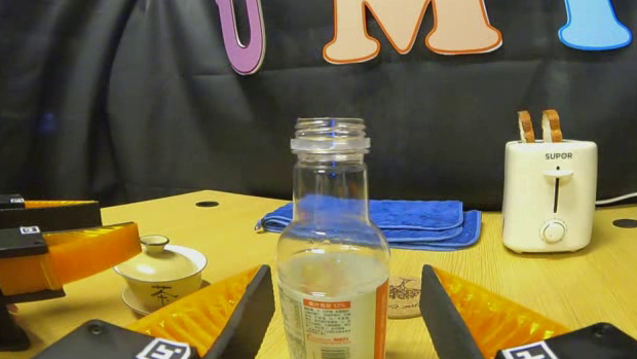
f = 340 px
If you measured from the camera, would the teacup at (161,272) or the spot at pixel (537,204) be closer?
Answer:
The teacup at (161,272).
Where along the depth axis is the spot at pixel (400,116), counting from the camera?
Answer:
~64.7 cm.
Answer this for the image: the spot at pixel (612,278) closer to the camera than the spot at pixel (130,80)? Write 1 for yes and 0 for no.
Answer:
1
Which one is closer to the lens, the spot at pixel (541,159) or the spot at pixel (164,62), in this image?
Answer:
The spot at pixel (541,159).
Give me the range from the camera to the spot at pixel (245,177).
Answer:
~87.3 cm.
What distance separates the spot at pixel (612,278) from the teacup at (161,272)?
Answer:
~46.3 cm.
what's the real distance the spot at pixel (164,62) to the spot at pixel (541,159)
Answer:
~102.2 cm.
